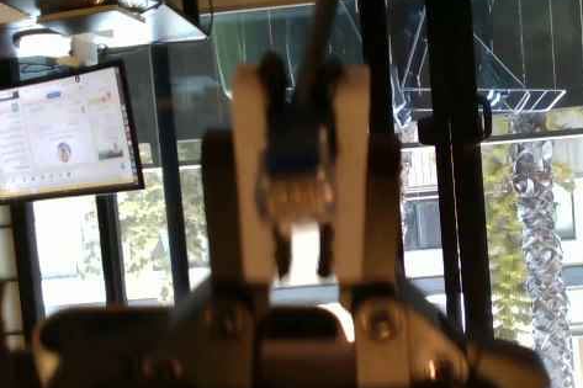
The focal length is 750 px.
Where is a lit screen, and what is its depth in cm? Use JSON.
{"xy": [68, 132], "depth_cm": 191.4}
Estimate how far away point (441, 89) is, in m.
2.43
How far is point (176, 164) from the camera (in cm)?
267.4
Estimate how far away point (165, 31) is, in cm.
194.9
